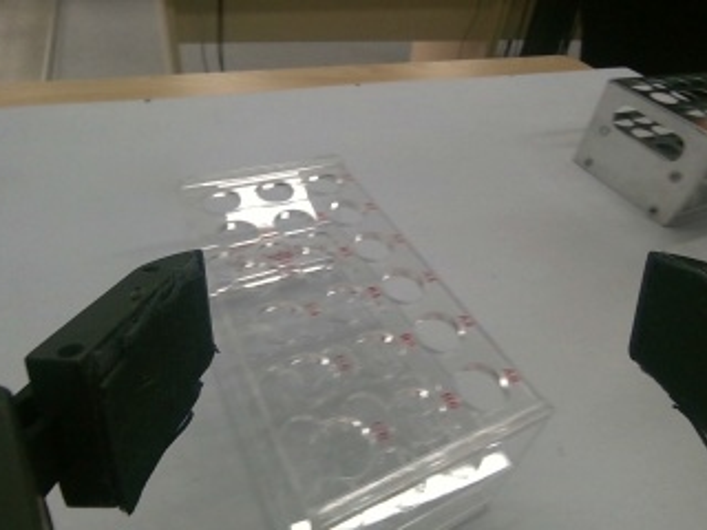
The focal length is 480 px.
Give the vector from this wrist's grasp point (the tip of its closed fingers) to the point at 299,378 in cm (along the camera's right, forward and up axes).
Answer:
(-3.0, 3.5, -3.3)

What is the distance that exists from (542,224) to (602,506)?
0.654 ft

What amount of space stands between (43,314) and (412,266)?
0.605ft

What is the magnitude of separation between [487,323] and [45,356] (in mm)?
234

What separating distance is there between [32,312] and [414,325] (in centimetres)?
19.4

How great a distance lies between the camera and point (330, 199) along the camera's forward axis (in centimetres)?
21.5

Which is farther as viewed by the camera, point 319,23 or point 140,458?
point 319,23

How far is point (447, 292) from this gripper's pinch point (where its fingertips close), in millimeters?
74

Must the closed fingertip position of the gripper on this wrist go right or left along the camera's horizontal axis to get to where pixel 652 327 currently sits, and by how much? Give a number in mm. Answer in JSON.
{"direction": "right", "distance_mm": 45}

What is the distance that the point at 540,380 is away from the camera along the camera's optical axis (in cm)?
23.8

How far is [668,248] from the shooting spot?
334 mm

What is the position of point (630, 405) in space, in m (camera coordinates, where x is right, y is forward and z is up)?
(0.138, 0.231, -0.070)

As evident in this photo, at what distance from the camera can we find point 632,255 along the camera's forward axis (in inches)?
12.72

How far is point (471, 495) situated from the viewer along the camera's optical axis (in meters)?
0.19

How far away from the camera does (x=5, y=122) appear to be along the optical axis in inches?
14.46

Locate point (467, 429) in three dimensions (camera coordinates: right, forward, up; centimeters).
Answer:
(3.3, 13.9, -4.8)

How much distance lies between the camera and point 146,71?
6.771ft

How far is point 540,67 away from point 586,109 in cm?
17.0

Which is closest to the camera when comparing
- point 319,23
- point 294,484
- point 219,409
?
point 294,484

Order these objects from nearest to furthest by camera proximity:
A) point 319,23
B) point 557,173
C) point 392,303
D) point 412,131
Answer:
point 392,303 → point 557,173 → point 412,131 → point 319,23

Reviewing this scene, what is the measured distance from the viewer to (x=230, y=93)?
48.8cm

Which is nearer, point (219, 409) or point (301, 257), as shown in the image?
point (301, 257)

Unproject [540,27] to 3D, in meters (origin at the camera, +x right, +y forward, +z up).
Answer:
(0.571, 1.435, 0.725)

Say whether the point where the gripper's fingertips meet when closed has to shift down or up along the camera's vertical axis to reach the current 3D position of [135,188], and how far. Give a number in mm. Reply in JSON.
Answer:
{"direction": "up", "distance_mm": 53}

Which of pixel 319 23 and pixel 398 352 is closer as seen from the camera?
pixel 398 352

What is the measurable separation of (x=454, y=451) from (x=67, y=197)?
0.29 metres

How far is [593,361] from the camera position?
0.25 m
